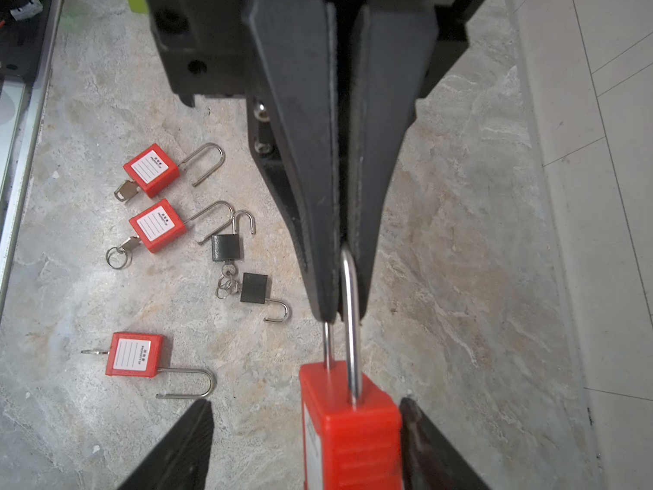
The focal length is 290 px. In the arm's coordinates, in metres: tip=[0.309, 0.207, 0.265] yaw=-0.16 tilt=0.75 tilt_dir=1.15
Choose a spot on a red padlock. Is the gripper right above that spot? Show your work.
Red padlock: at (349, 430)
Where the gripper would land: (293, 417)
Offset right in the picture ~ 0.008 m
Offset up in the picture ~ 0.003 m
Picture right, in the arm's axes = (cos(yaw), sin(yaw)) = (cos(-0.16), sin(-0.16)) = (0.987, -0.159)
Picture up, in the arm's axes = (-sin(yaw), cos(yaw)) = (0.159, 0.987)
Move = offset right * picture right + offset up * picture up = 0.008 * (0.987, -0.159) + 0.003 * (0.159, 0.987) = (0.008, 0.002) m
New position = tip + move = (0.309, 0.207) + (0.008, 0.002) = (0.317, 0.209) m
Length of the move = sqrt(0.008**2 + 0.002**2) = 0.008 m
Lined up (within 0.02 m)? 0.008 < 0.02, so yes
